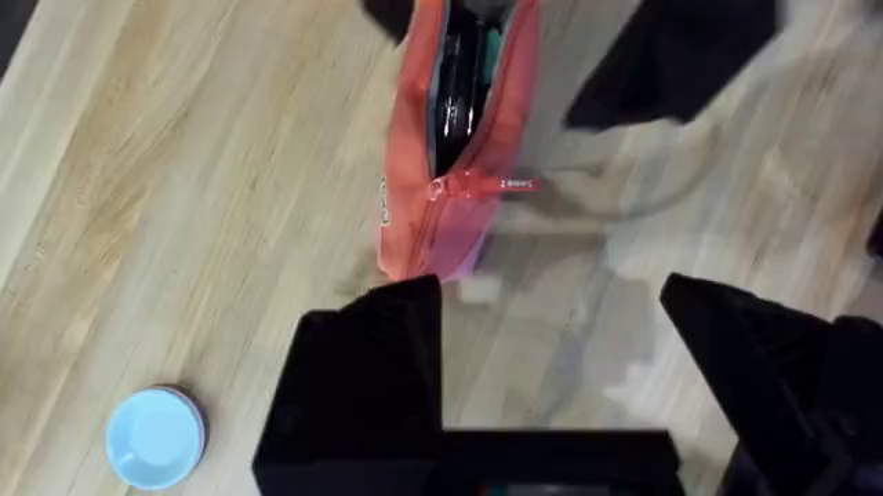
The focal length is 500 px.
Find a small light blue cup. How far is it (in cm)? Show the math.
Location: (156, 437)
Edge pixels: (105, 437), (207, 437)
Size in pixels = 207 − 105 = 102 px
Physical size ≈ 8.5 cm
Distance from the camera = focal length × physical size ÷ size in pixels = 500 × 8.5 ÷ 102 = 41.7 cm
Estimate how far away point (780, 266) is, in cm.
38.6
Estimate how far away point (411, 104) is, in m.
0.360
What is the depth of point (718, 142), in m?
0.395
